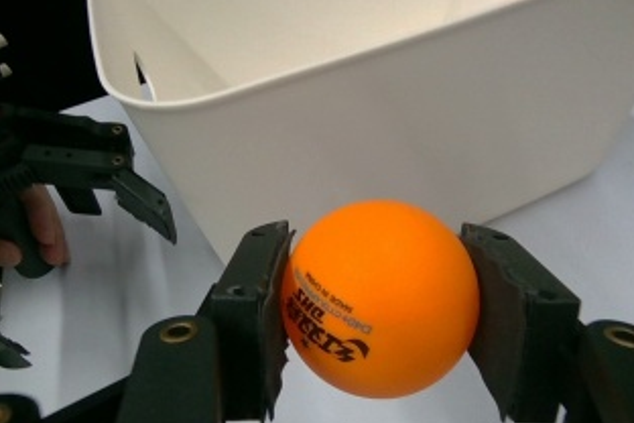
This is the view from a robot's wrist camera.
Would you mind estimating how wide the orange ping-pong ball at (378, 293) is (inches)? 1.3 inches.
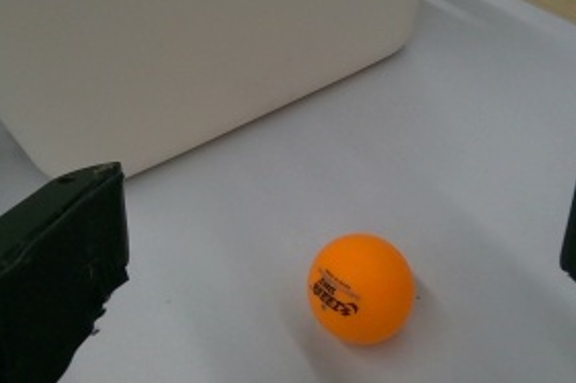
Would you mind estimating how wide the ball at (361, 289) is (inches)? 1.5 inches.
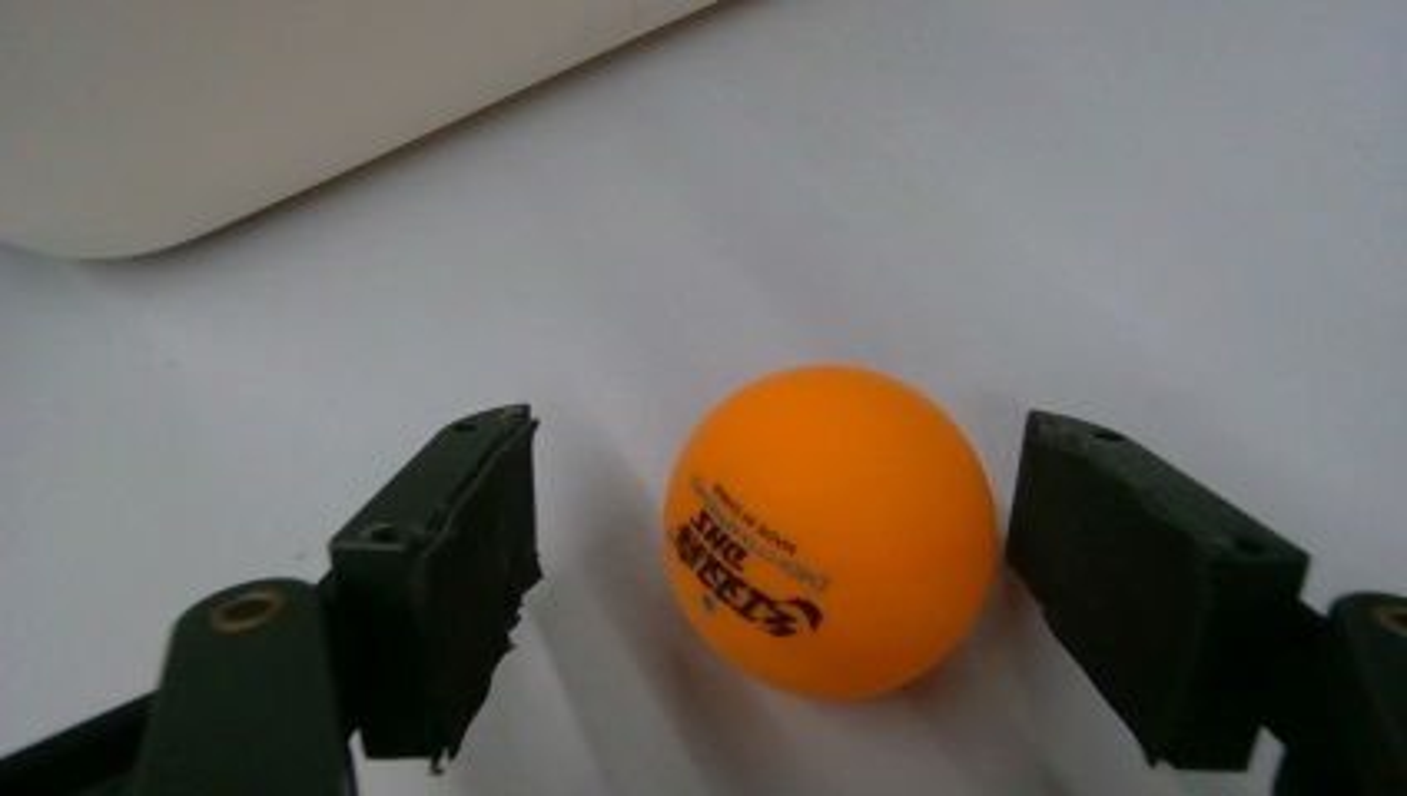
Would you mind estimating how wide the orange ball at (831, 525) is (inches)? 1.5 inches.
